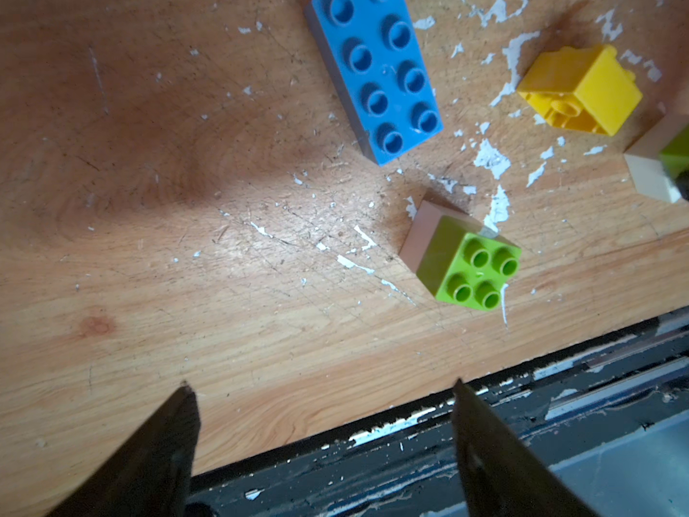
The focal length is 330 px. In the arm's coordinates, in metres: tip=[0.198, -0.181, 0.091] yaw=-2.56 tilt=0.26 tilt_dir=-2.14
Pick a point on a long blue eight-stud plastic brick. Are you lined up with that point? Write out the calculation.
Long blue eight-stud plastic brick: pixel (358, 16)
Going straight down, the gripper lands at: (284, 267)
Gap right in the picture ≈ 0.028 m
Gap up in the picture ≈ 0.103 m
Picture right, in the arm's axes = (cos(yaw), sin(yaw)) = (cos(-2.56), sin(-2.56)) = (-0.836, -0.549)
Picture up, in the arm's axes = (-sin(yaw), cos(yaw)) = (0.549, -0.836)
Move = gap right * picture right + gap up * picture up = 0.028 * (-0.836, -0.549) + 0.103 * (0.549, -0.836) = (0.033, -0.101) m
Goal = tip + move = (0.198, -0.181) + (0.033, -0.101) = (0.231, -0.282) m
Distance to move = sqrt(0.033^2 + (-0.101)^2) = 0.106 m
Lined up (within 0.02 m)? 0.106 >= 0.02, so no
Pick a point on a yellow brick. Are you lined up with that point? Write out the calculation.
Yellow brick: pixel (577, 86)
Going straight down, the gripper lands at: (284, 267)
Gap right in the picture ≈ 0.116 m
Gap up in the picture ≈ 0.080 m
Picture right, in the arm's axes = (cos(yaw), sin(yaw)) = (cos(-2.56), sin(-2.56)) = (-0.836, -0.549)
Picture up, in the arm's axes = (-sin(yaw), cos(yaw)) = (0.549, -0.836)
Move = gap right * picture right + gap up * picture up = 0.116 * (-0.836, -0.549) + 0.080 * (0.549, -0.836) = (-0.053, -0.131) m
Goal = tip + move = (0.198, -0.181) + (-0.053, -0.131) = (0.145, -0.312) m
Distance to move = sqrt((-0.053)^2 + (-0.131)^2) = 0.141 m
Lined up (within 0.02 m)? 0.141 >= 0.02, so no
